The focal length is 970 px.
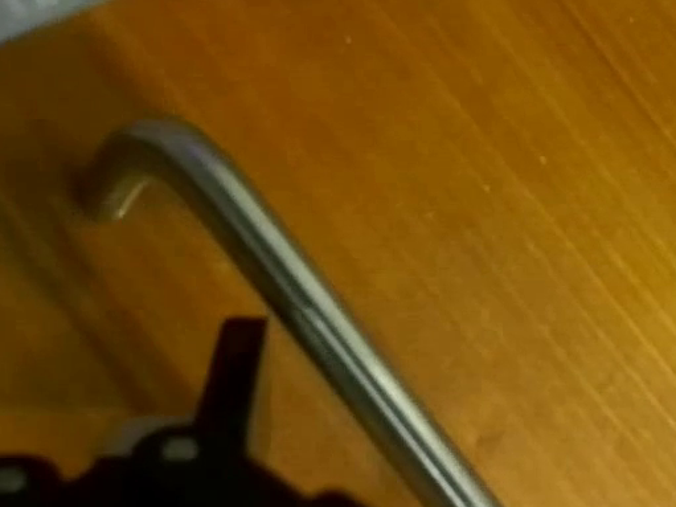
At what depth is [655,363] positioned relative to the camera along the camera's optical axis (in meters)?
0.222

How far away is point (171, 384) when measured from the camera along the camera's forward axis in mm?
165

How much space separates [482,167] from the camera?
22.0 centimetres

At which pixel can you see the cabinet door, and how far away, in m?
(566, 150), 0.237 m

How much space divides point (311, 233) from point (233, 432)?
0.071 metres

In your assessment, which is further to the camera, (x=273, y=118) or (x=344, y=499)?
(x=273, y=118)

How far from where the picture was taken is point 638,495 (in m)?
0.205

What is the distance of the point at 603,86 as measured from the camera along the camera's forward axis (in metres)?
0.254

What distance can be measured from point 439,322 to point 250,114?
0.186 feet

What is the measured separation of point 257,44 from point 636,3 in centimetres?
13.0

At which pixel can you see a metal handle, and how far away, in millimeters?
[356, 368], 139 millimeters

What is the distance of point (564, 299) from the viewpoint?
0.710 ft

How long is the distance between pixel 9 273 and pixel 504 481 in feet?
0.330

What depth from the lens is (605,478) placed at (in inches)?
7.97

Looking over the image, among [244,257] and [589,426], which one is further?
[589,426]

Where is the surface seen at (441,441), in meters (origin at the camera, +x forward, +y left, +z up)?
(0.140, -0.015, -0.027)

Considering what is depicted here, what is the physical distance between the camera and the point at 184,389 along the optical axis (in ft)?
0.544

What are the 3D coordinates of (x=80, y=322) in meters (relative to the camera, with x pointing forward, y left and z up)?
(0.162, 0.043, -0.011)

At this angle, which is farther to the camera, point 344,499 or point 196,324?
point 196,324
